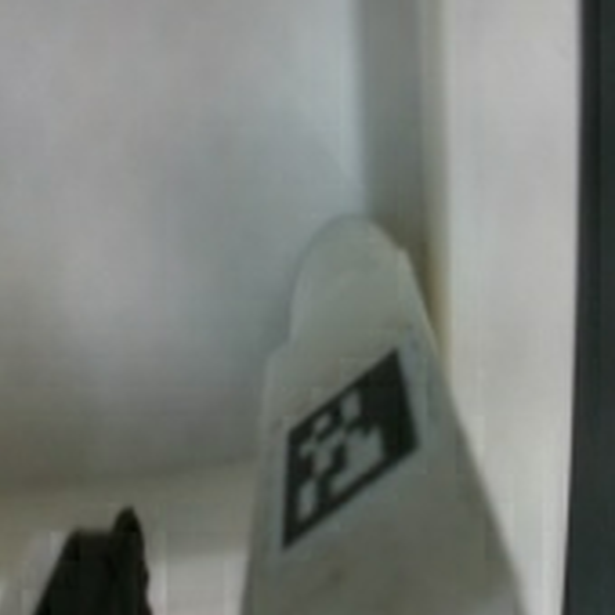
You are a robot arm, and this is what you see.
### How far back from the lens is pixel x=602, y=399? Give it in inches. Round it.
Its depth is about 6 inches.

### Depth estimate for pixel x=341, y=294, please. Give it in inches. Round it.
The depth is 5 inches.

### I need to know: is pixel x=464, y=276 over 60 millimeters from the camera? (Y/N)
Y.

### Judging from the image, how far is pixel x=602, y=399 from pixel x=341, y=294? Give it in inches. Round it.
Best guess: 3 inches.

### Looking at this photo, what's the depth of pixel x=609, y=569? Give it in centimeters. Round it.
Depth: 17 centimeters.

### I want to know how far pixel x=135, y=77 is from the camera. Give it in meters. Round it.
It's about 0.14 meters away.

